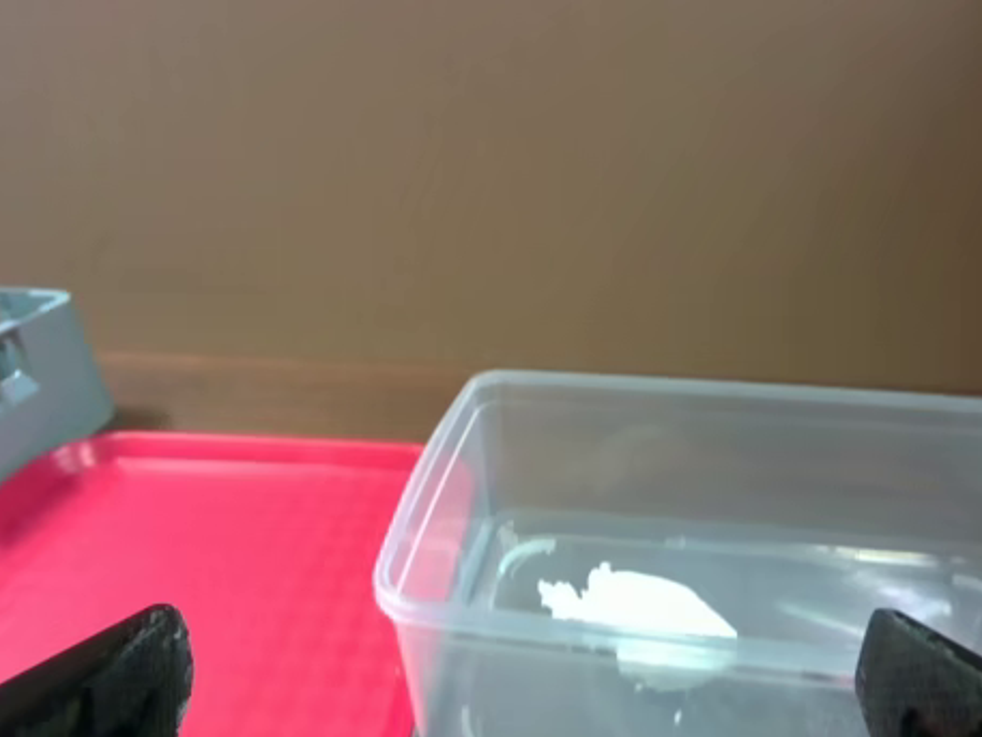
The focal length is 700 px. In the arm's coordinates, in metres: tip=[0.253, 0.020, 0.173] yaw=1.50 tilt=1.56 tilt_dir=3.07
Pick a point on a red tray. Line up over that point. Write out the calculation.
Red tray: at (226, 527)
Where the gripper would land: below the picture
Gap right in the picture ~ -0.180 m
Gap up in the picture ~ 0.269 m
Picture right, in the arm's axes = (cos(yaw), sin(yaw)) = (cos(1.50), sin(1.50)) = (0.071, 0.997)
Picture up, in the arm's axes = (-sin(yaw), cos(yaw)) = (-0.997, 0.071)
Move = gap right * picture right + gap up * picture up = -0.180 * (0.071, 0.997) + 0.269 * (-0.997, 0.071) = (-0.281, -0.160) m
Goal = tip + move = (0.253, 0.020) + (-0.281, -0.160) = (-0.028, -0.140) m
Length of the move = sqrt((-0.281)**2 + (-0.160)**2) = 0.323 m
Already lined up (within 0.02 m)? 0.323 >= 0.02, so no
